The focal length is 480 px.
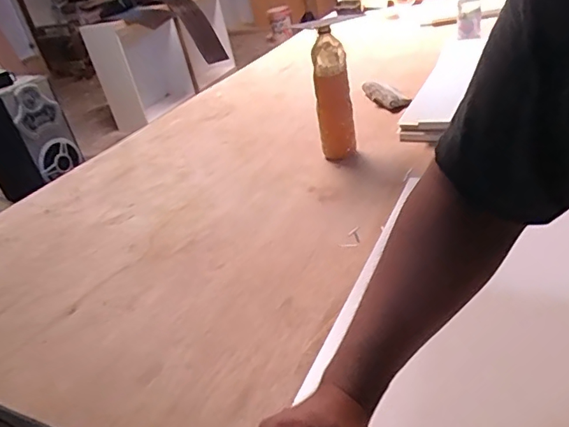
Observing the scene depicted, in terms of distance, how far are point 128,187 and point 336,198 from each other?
0.54 metres

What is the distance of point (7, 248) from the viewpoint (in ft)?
3.42

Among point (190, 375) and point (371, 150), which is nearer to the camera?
point (190, 375)

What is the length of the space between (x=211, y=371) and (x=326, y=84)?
671mm

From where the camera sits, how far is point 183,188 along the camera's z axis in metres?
1.18

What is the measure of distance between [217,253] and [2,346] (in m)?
0.38

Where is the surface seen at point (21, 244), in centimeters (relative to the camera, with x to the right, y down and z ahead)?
(-55.6, 6.6, 104.9)

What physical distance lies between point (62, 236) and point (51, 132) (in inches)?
46.87

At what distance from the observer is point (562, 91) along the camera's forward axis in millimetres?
265

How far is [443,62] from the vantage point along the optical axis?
5.080 feet

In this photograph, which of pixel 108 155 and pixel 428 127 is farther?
pixel 108 155

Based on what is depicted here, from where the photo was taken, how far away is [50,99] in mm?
2030

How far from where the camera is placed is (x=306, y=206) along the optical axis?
1.03m

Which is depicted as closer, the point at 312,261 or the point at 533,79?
the point at 533,79

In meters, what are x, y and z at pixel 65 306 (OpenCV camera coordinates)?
(-0.383, 0.164, 0.865)

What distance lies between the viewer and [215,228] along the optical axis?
40.01 inches

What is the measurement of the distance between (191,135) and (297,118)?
1.091ft

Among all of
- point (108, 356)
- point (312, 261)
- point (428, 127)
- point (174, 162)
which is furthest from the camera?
point (174, 162)

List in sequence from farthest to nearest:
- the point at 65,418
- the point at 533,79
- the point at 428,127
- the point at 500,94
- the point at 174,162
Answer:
the point at 174,162
the point at 428,127
the point at 65,418
the point at 500,94
the point at 533,79

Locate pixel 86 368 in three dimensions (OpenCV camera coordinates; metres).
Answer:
(-0.293, 0.231, 0.730)

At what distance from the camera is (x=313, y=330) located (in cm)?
71.9

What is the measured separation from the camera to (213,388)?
0.66 m

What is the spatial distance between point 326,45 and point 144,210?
56.1 centimetres
